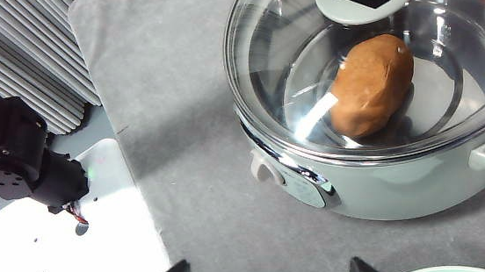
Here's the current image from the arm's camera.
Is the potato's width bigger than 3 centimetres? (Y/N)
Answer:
Y.
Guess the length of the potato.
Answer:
8.8 centimetres.
